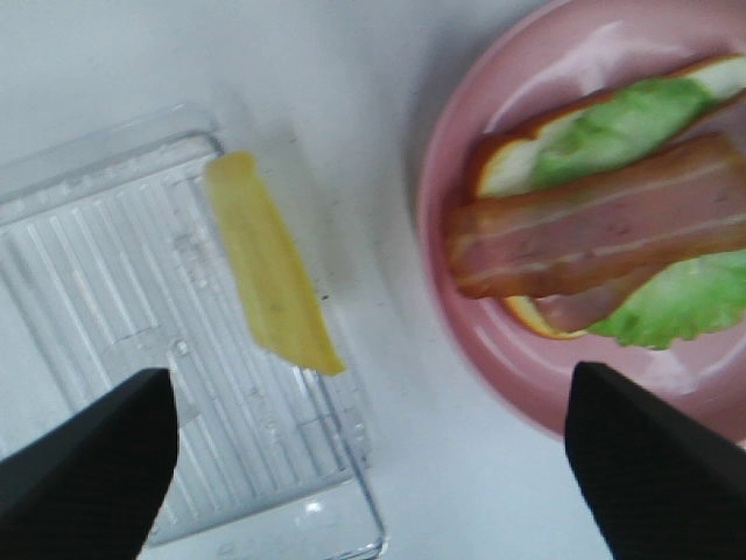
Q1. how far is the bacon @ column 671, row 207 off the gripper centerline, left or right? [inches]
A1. About 4.9 in to the right.

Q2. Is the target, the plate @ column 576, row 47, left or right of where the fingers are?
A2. Right, I think.

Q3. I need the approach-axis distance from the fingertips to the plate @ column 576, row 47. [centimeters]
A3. Something like 16.3 cm.

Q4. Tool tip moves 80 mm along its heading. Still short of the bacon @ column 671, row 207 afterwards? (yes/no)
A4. Yes

